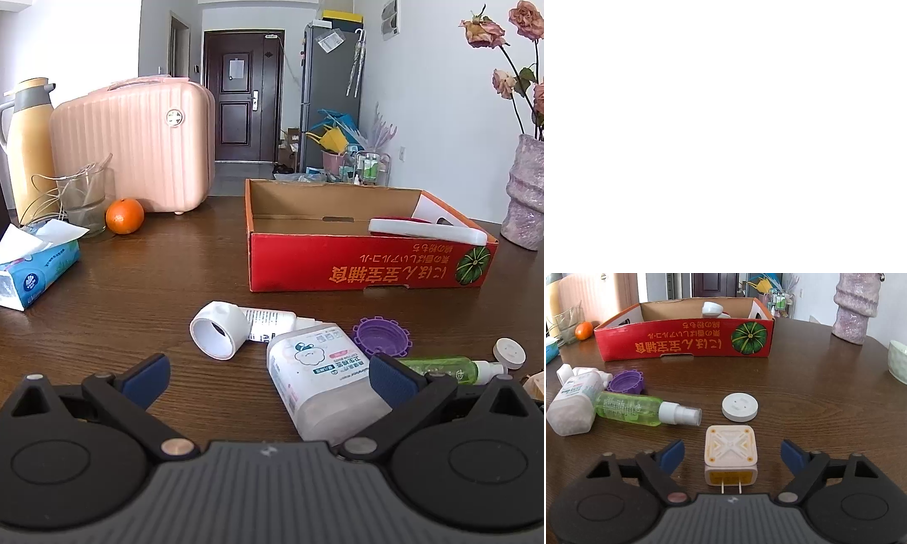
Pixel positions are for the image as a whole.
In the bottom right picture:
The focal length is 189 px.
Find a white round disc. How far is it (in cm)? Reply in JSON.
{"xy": [740, 408], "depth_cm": 20.8}
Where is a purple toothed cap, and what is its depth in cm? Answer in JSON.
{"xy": [625, 382], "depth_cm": 23.3}
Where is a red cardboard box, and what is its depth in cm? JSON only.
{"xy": [685, 342], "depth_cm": 29.7}
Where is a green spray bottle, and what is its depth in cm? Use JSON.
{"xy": [631, 408], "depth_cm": 17.5}
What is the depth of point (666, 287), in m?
2.94
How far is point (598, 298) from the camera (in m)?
0.41
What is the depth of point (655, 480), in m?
0.06
